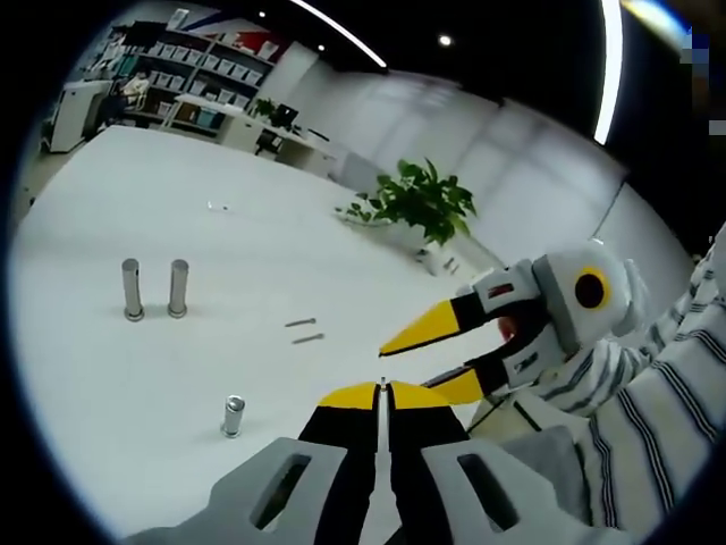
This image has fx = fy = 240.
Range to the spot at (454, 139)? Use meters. Around 2.54 m.
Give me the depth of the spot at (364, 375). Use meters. Around 0.31 m.
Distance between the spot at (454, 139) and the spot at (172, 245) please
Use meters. Around 3.10 m.
